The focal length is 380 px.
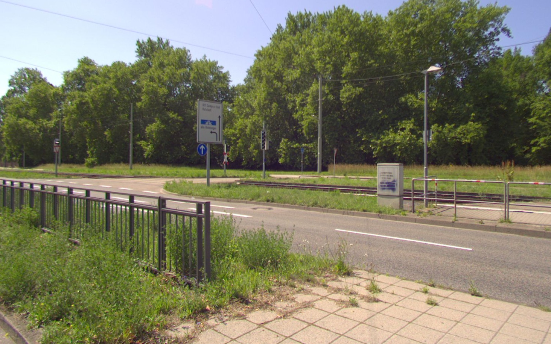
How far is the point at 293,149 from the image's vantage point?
51.8m

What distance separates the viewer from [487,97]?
46828 millimetres

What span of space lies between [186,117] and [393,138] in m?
40.9

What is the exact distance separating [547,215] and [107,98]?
7396 centimetres

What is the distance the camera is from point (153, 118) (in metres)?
70.2

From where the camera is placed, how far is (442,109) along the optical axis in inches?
1804

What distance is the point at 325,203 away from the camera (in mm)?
13129

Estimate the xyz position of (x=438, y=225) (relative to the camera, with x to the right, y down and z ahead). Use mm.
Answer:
(4387, 1388, 10101)

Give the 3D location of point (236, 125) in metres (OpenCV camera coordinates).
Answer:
(-5.78, -6.81, 56.25)

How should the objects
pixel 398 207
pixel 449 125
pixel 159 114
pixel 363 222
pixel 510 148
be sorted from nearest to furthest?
pixel 363 222
pixel 398 207
pixel 449 125
pixel 510 148
pixel 159 114

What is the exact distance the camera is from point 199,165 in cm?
7824

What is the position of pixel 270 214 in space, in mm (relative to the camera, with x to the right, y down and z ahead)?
(-157, 1299, 11833)

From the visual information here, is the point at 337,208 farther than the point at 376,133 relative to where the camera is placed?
No

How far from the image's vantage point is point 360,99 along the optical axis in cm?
4864

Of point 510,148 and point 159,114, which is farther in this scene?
point 159,114

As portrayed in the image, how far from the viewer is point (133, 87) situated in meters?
75.9

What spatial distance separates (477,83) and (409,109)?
27.8 ft

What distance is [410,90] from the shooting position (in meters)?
46.8

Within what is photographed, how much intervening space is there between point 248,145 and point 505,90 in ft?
114

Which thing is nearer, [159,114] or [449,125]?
[449,125]

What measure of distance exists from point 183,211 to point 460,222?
844 centimetres

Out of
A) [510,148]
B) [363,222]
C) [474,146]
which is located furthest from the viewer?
[510,148]

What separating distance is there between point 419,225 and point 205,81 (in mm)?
67334
